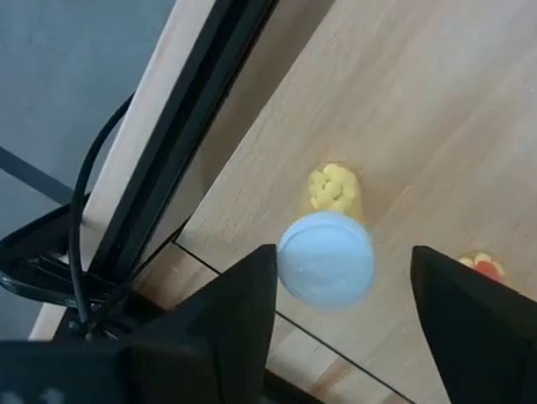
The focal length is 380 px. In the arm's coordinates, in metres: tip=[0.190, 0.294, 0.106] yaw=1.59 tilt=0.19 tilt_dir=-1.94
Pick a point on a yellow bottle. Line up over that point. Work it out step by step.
Yellow bottle: at (330, 247)
Spot straight below the gripper: (346, 261)
Error right in the picture ~ -0.003 m
Error up in the picture ~ 0.009 m
Picture right, in the arm's axes = (cos(yaw), sin(yaw)) = (cos(1.59), sin(1.59)) = (-0.019, 1.000)
Picture up, in the arm's axes = (-sin(yaw), cos(yaw)) = (-1.000, -0.019)
Move = error right * picture right + error up * picture up = -0.003 * (-0.019, 1.000) + 0.009 * (-1.000, -0.019) = (-0.009, -0.003) m
Target = tip + move = (0.190, 0.294) + (-0.009, -0.003) = (0.181, 0.291) m
Length of the move = sqrt((-0.009)**2 + (-0.003)**2) = 0.009 m
Lined up before moving (within 0.02 m)? 0.009 < 0.02, so yes
